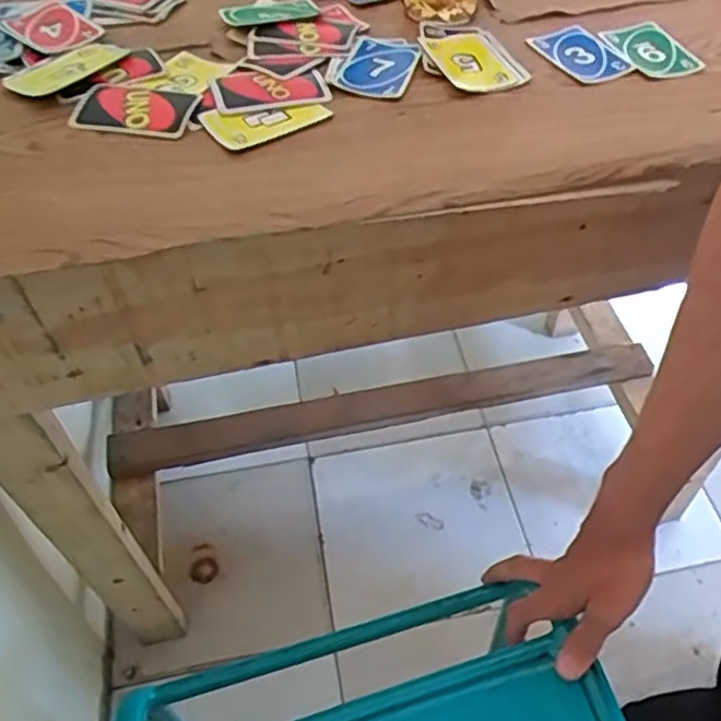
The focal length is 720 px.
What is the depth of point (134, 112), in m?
0.522
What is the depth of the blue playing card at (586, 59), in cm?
60.0
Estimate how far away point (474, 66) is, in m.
0.584
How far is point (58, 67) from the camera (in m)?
0.557
